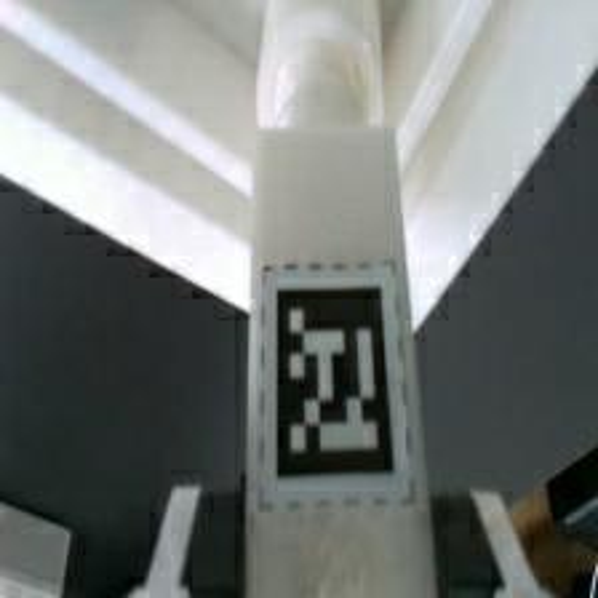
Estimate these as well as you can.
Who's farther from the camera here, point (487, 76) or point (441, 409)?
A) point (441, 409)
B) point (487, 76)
A
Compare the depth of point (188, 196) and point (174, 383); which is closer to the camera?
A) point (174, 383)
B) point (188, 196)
B
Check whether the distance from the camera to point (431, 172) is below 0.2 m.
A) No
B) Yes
B
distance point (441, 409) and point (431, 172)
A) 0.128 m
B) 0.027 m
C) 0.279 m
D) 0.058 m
A
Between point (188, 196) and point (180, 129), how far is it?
0.012 m.
